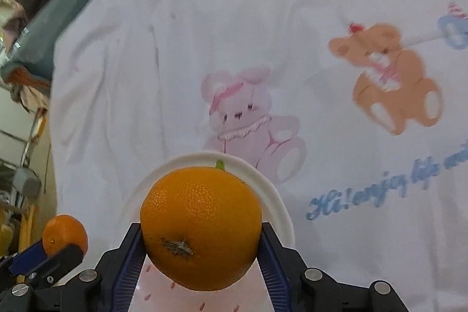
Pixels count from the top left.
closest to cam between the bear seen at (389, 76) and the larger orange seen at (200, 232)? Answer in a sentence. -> Looking at the bear seen at (389, 76) and the larger orange seen at (200, 232), the camera sits closer to the larger orange.
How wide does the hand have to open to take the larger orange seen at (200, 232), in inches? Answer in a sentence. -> The width of the larger orange seen at (200, 232) is 2.1 in.
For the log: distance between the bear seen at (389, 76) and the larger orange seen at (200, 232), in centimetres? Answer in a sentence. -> The straight-line distance between the bear seen at (389, 76) and the larger orange seen at (200, 232) is 22.3 cm.
